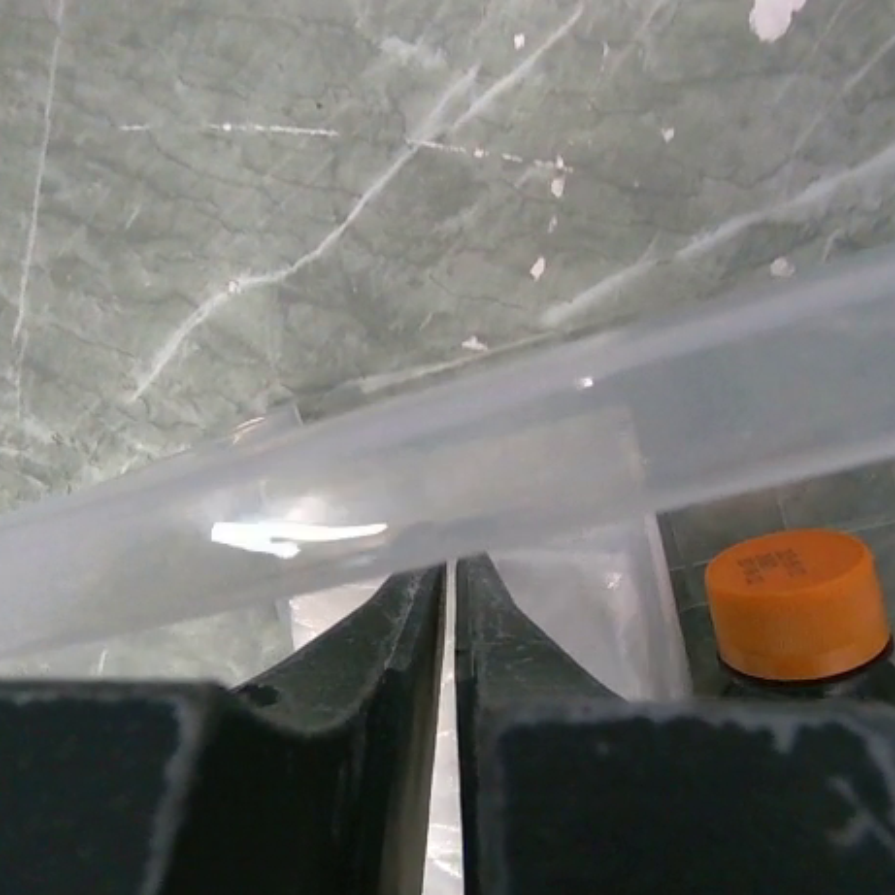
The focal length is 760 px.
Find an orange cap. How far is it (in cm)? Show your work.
Position in the image: (796, 602)
Edge pixels: (713, 625), (878, 588)
Apparent size = √((878 - 713)² + (625 - 588)²) = 169 px
True size ≈ 2.8 cm
Distance = focal length · true size / apparent size = 760 · 2.8 / 169 = 12.6 cm
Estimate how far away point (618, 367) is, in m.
0.152
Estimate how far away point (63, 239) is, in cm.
17.7
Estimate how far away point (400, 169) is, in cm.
15.5
